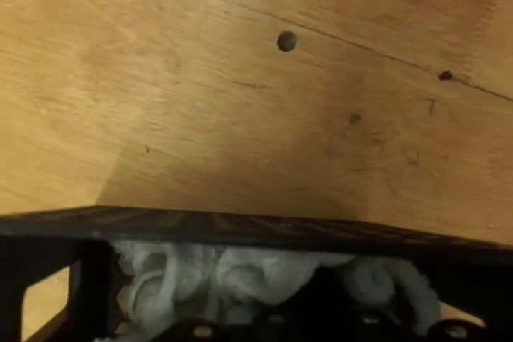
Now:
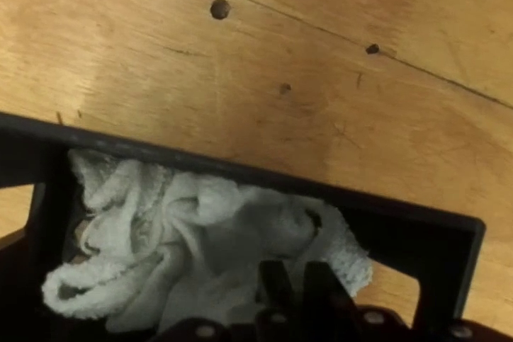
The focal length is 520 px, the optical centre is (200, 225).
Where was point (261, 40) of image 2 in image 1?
[330, 70]
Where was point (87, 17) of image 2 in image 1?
[155, 54]
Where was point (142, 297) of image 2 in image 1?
hidden
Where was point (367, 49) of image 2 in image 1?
[439, 76]
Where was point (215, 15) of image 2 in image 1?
[282, 48]
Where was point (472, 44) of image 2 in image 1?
out of view
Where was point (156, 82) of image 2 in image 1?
[224, 115]
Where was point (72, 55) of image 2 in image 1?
[140, 92]
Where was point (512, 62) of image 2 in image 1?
out of view
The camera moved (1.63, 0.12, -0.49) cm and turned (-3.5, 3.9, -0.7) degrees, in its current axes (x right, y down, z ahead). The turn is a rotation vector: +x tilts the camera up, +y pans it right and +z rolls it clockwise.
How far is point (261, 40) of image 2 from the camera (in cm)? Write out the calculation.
In image 1: (330, 70)
Lens distortion: small
Without the rotation = (330, 70) rotated by (3.5, -3.9, 0.7) degrees = (297, 39)
Shift in x = 297 - 261 = 36 px
Pixels from centre = 297 - 200 = 97 px
Depth = (focal length · move right - pixels from centre · move ahead) / shift = (520 · 1.63 - 97 · (-0.49)) / 36 = (847.6 - (-47.53)) / 36 = 895.13 / 36 = 24.9 cm
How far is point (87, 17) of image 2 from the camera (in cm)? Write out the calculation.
In image 1: (155, 54)
Lens distortion: small
Without the rotation = (155, 54) rotated by (3.5, -3.9, 0.7) degrees = (120, 16)
Shift in x = 120 - 87 = 33 px
Pixels from centre = 120 - 200 = -80 px
Depth = (focal length · move right - pixels from centre · move ahead) / shift = (520 · 1.63 - (-80) · (-0.49)) / 33 = (847.6 - 39.2) / 33 = 808.4 / 33 = 24.5 cm
